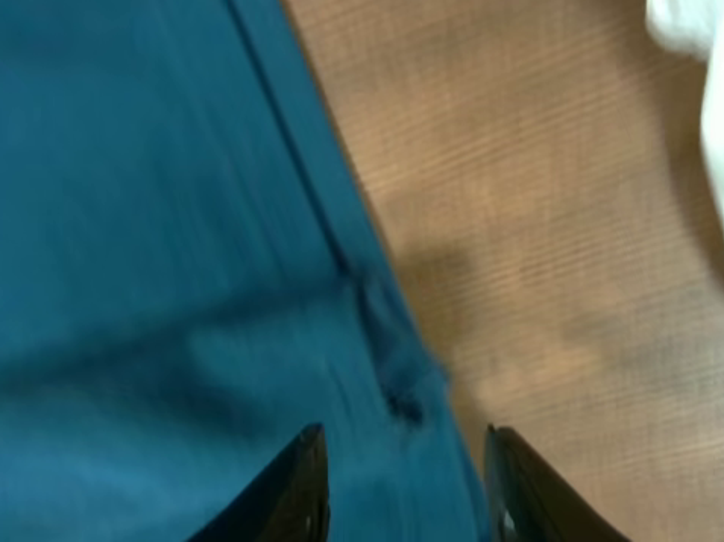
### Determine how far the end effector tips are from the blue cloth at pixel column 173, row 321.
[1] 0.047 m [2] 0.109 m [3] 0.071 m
[2] 0.109 m

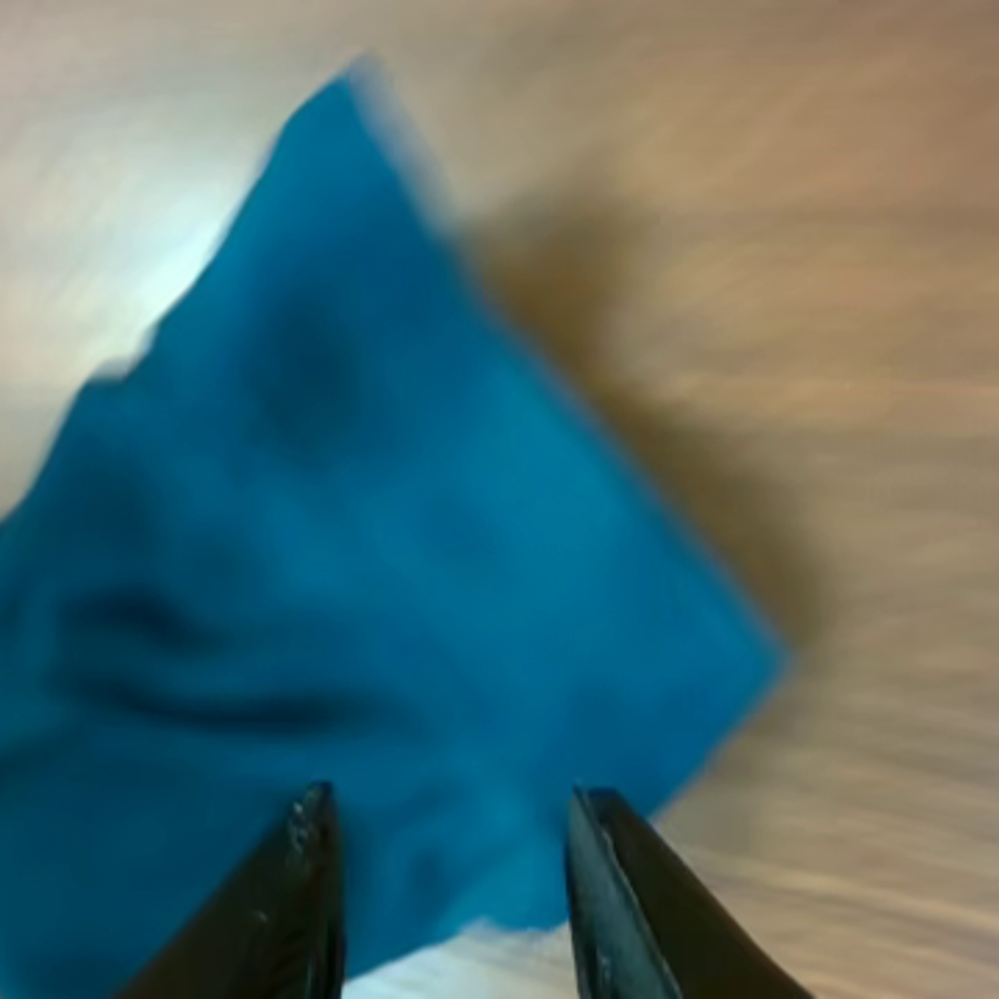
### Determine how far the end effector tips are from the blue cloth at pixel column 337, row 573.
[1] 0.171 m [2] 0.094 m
[1] 0.171 m

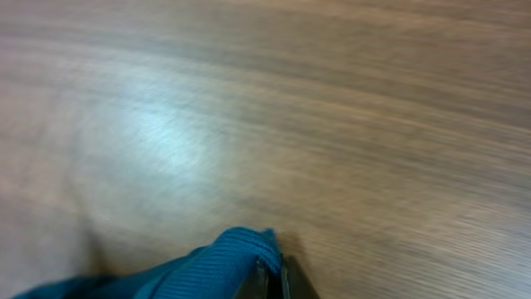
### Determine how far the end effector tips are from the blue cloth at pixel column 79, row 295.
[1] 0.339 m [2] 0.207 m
[2] 0.207 m

